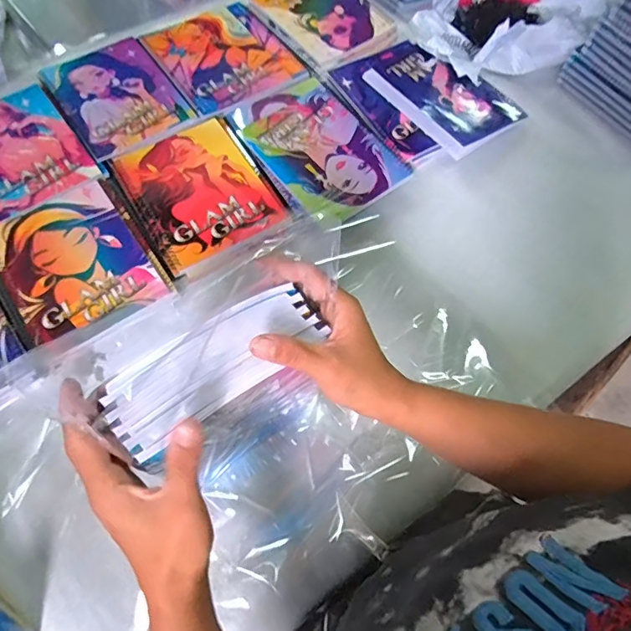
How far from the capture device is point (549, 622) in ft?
0.683

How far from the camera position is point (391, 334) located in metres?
0.556

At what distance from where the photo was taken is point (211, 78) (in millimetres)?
677

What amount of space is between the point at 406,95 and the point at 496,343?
14.34 inches

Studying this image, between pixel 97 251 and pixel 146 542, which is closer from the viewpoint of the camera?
pixel 146 542

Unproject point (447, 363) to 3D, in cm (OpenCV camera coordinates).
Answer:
(14.7, 5.4, 52.5)

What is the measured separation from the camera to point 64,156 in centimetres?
61.2

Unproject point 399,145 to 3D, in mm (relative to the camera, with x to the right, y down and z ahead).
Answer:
(114, -231, 639)

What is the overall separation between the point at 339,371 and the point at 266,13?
26.70 inches

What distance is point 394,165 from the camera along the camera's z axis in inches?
24.30

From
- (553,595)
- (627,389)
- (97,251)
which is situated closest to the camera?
(553,595)

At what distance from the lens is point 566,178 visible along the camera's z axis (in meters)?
0.639

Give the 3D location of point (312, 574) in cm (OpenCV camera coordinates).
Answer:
(-0.3, 24.6, 44.8)

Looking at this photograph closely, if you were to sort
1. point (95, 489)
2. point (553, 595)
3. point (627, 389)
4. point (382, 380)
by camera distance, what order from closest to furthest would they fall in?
1. point (553, 595)
2. point (95, 489)
3. point (382, 380)
4. point (627, 389)

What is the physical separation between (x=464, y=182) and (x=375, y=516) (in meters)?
0.428

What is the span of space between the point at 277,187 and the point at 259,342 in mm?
357

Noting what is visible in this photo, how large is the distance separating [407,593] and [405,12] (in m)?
0.840

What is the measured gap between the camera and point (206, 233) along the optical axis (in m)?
0.566

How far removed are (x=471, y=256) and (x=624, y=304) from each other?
216mm

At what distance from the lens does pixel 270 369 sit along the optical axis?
0.318m

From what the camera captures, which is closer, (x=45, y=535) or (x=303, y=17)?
(x=45, y=535)

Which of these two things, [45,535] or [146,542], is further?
[45,535]

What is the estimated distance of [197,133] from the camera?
24.95 inches
